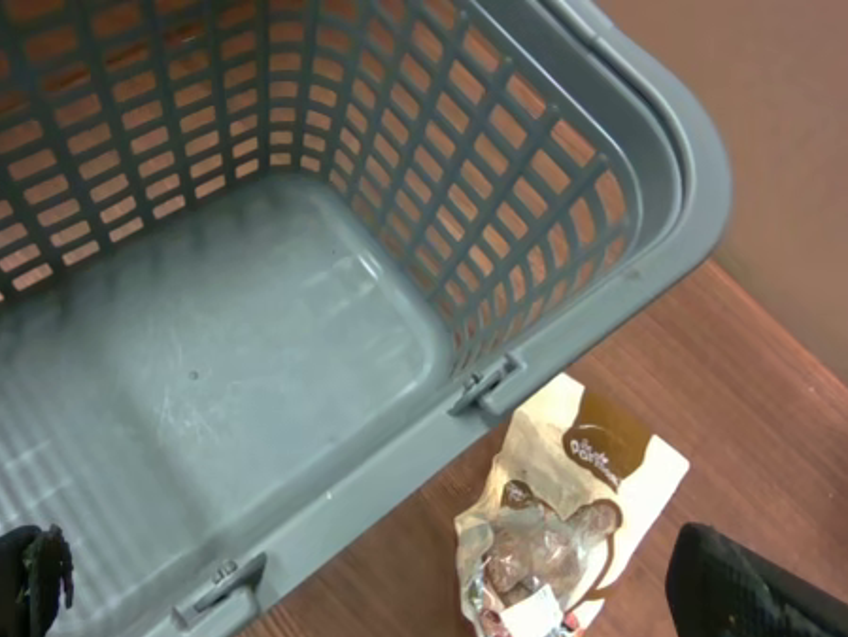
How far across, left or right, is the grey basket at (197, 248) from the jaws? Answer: Around 12.9 centimetres left.
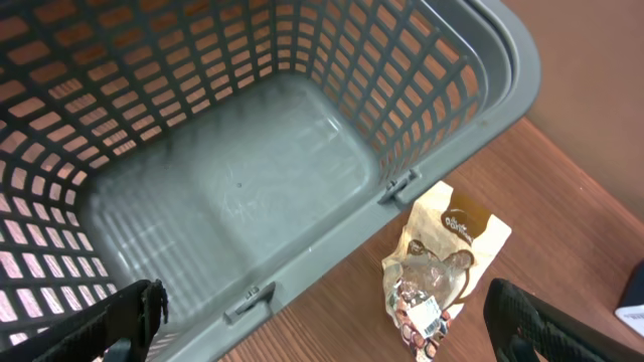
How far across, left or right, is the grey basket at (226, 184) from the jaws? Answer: Around 12.7 centimetres left.
